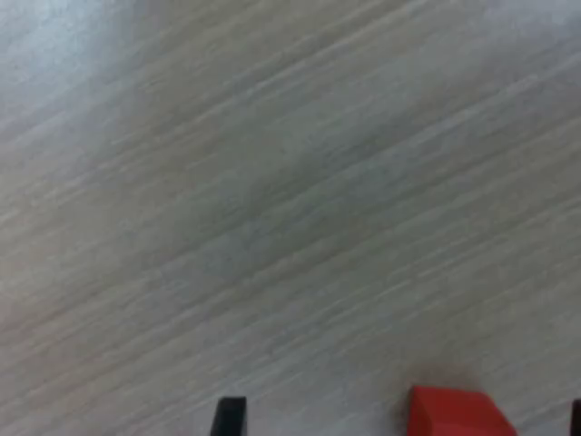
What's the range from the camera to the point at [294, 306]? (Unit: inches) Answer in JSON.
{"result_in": 7.3}
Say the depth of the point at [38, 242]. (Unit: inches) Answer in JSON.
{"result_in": 7.2}
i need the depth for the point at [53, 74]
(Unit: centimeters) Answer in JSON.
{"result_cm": 17.4}
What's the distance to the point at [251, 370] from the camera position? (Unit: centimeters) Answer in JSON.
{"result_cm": 18.9}
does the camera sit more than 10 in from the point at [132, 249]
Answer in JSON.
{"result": false}
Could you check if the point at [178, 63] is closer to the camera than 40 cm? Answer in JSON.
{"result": true}
